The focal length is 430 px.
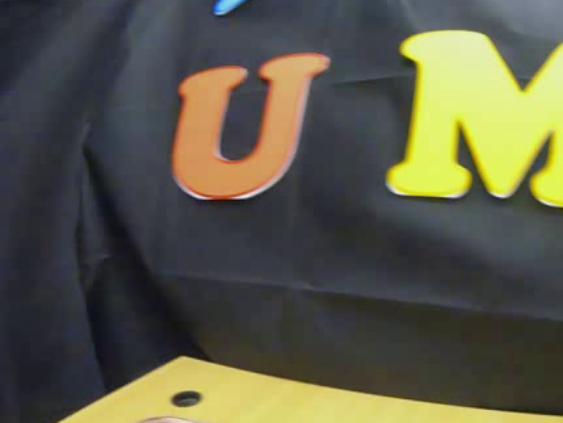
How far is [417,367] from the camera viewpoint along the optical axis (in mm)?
532

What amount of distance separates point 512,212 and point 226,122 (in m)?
0.51

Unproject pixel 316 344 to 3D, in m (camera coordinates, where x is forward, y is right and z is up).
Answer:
(0.621, 0.049, -0.232)

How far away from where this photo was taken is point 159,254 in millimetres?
800

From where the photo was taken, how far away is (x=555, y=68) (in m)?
0.45

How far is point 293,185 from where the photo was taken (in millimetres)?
647

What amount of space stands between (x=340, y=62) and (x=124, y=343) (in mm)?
724

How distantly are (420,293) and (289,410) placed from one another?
270 millimetres

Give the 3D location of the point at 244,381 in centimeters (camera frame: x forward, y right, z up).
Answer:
(64.6, -7.9, -30.3)

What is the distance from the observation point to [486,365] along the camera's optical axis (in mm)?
477

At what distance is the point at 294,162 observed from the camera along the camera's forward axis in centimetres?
65.0

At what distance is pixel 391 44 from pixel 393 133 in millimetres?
171

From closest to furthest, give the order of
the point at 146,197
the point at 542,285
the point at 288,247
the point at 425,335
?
the point at 542,285 < the point at 425,335 < the point at 288,247 < the point at 146,197

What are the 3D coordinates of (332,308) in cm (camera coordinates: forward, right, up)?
(60.3, 7.5, -16.2)

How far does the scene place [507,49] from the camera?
491 mm

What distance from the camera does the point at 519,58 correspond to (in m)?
0.48

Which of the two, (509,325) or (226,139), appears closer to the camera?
(509,325)

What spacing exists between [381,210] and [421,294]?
0.14m

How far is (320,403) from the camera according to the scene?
1.802 feet

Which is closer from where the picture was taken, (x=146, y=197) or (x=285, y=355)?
(x=285, y=355)

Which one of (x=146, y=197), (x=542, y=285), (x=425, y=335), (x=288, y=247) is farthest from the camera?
(x=146, y=197)

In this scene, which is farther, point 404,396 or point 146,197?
point 146,197

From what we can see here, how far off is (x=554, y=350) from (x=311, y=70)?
610 mm
